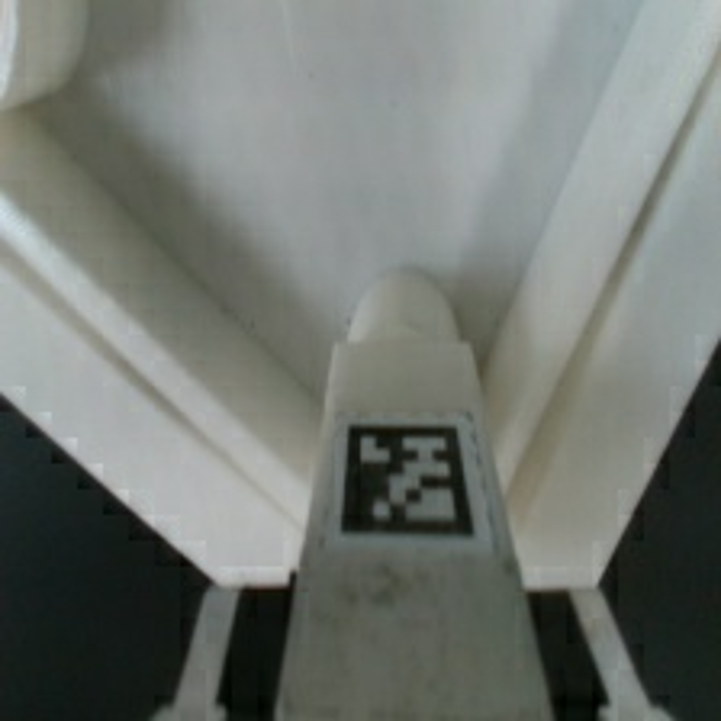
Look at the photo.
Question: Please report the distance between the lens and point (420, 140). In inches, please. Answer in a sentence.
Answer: Point (420, 140) sits about 5.1 in away.

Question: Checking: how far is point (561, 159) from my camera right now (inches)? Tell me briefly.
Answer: About 5.0 in from the camera.

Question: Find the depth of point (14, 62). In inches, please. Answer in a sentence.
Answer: Its depth is about 4.3 in.

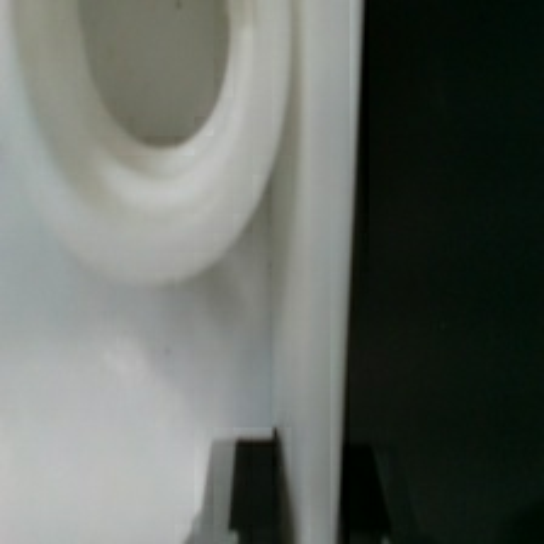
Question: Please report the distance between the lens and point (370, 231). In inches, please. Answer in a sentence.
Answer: Point (370, 231) sits about 3.7 in away.

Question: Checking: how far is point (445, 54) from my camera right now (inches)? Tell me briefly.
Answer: About 3.5 in from the camera.

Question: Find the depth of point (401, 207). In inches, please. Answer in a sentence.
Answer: Its depth is about 3.7 in.

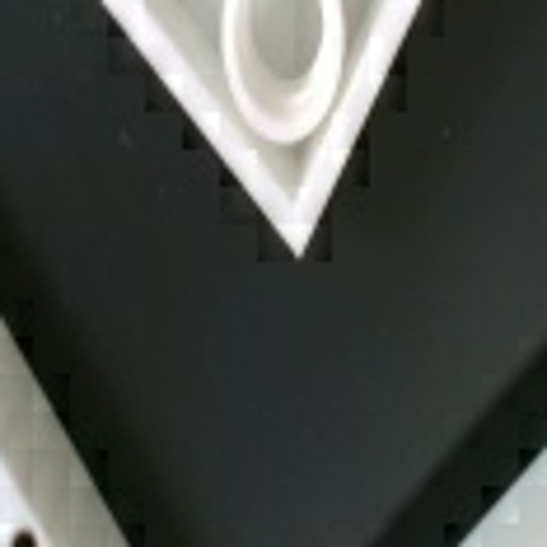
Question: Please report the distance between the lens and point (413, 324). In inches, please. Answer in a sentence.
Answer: Point (413, 324) sits about 9.5 in away.

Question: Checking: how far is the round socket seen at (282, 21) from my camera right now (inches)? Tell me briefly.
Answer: About 8.5 in from the camera.

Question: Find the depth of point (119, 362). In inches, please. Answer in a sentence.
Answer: Its depth is about 9.7 in.

